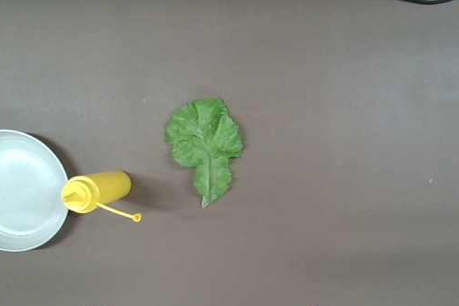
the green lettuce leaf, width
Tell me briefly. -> Maybe 0.105 metres.
